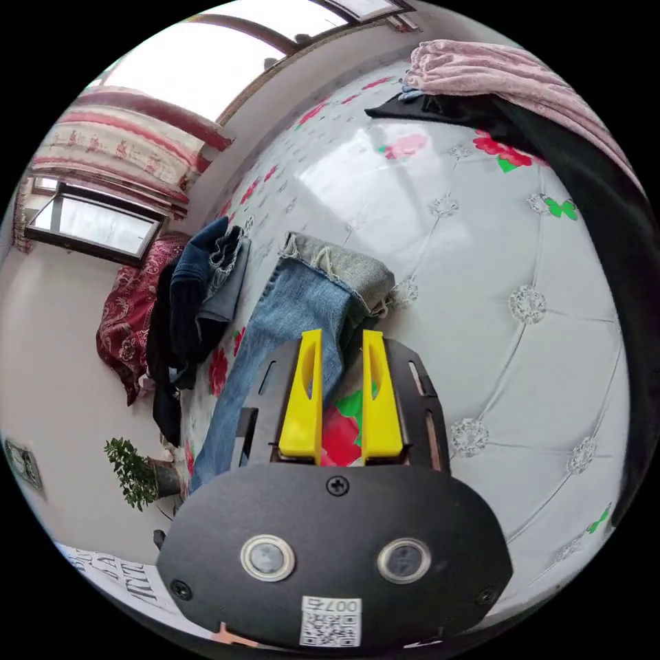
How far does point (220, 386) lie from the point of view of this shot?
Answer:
41.1 cm
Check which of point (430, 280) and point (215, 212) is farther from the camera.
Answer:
point (215, 212)
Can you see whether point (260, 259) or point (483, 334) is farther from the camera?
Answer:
point (260, 259)
